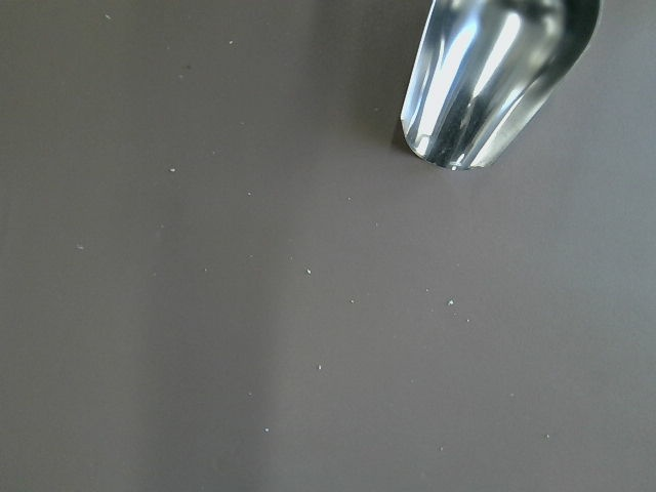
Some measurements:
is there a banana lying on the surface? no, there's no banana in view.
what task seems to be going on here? it's hard to tell, since no clear task is visible in this one photo.
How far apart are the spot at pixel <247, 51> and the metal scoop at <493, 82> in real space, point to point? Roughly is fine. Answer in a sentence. The segment joining the spot at pixel <247, 51> and the metal scoop at <493, 82> has a length of 0.16 meters.
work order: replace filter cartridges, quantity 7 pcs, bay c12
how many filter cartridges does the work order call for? the work order calls for 7 pcs.
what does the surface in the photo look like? it's a plain, dark grey surface with small pale specks scattered over it.
